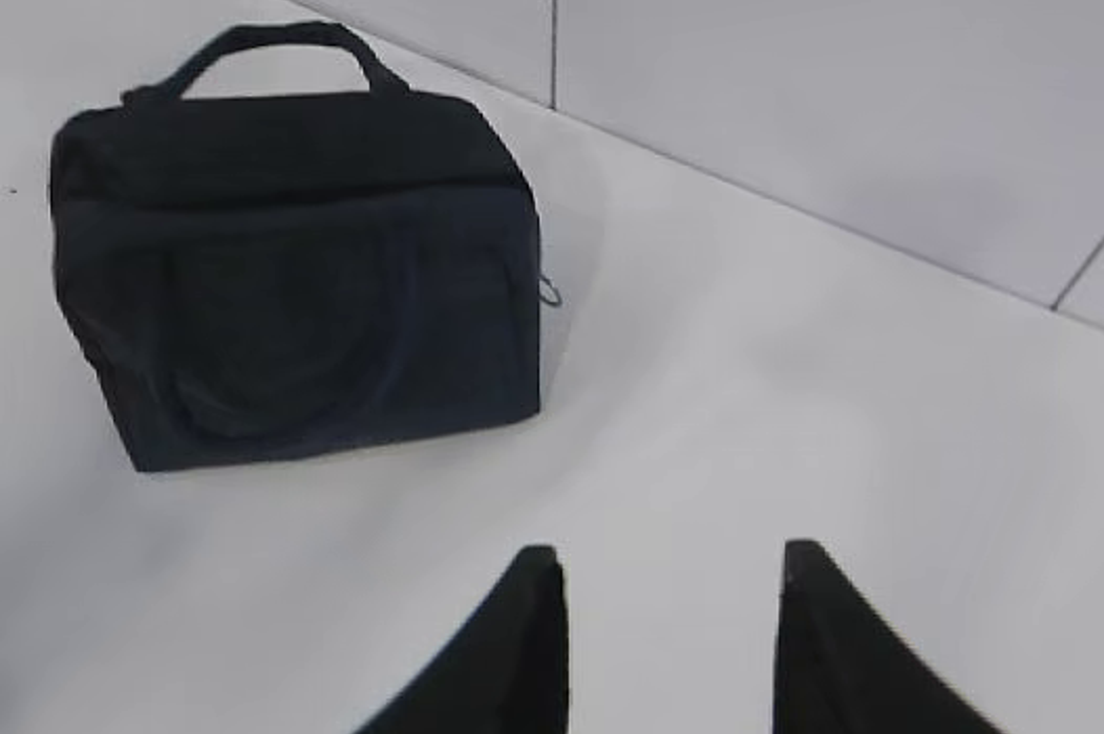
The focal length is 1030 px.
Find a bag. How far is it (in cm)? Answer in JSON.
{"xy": [301, 277], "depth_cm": 50.2}
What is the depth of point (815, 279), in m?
0.741
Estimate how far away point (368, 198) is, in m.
0.508
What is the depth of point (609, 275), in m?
0.729
